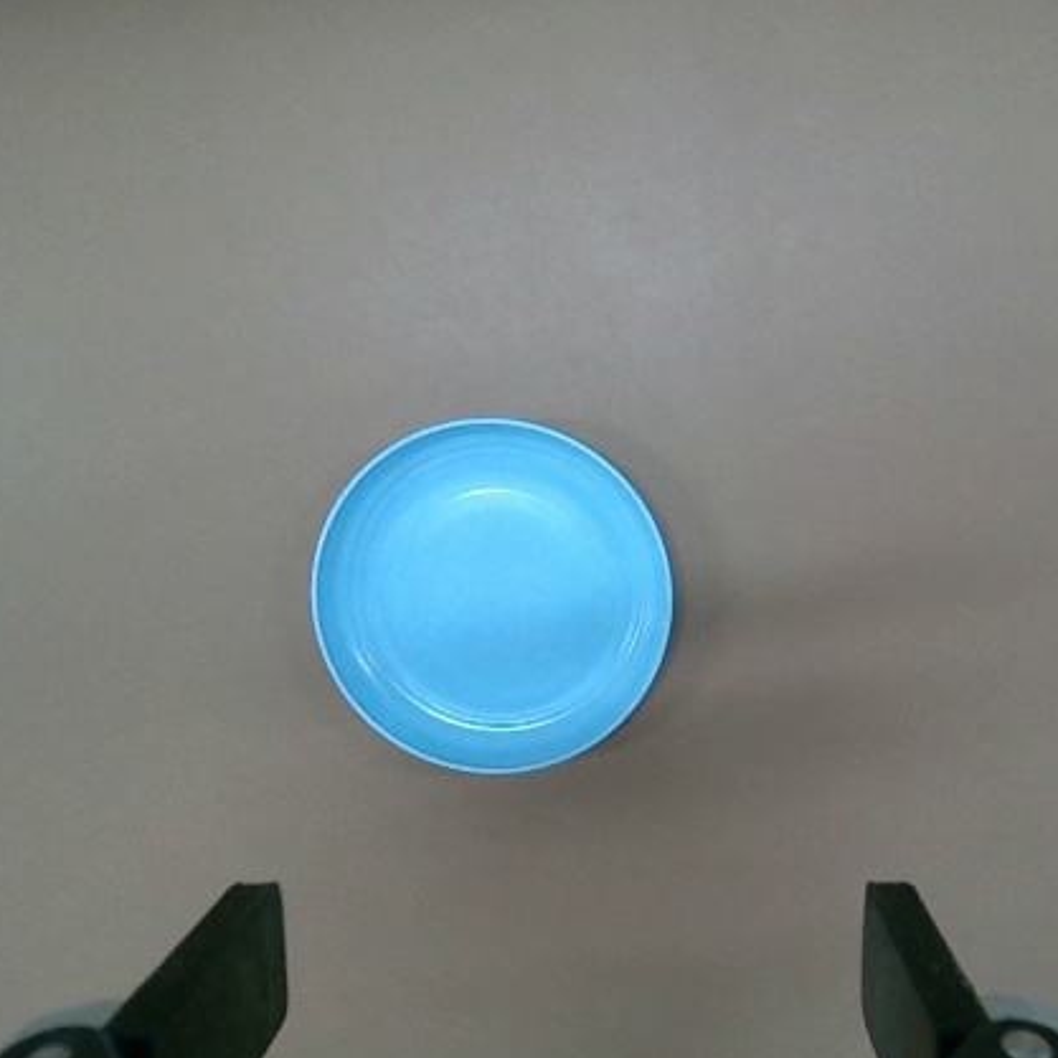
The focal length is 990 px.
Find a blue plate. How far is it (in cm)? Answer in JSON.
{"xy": [493, 569], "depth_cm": 55.4}
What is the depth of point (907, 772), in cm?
57.2
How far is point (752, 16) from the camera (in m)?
0.52
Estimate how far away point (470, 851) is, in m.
0.58
